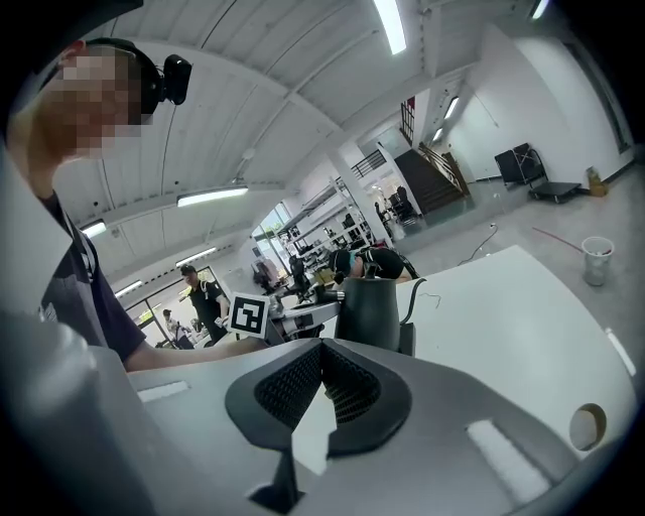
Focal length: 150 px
depth from camera for the kettle at (367, 304)
I need it in feet. 0.8
From the camera, how far is the spot at (365, 212) (feet)? 9.4
Find the depth of the spot at (254, 312). I need it in feet. 0.7
I want to know how far the kettle at (367, 304) is from the spot at (294, 144). I need it in feet. 10.1
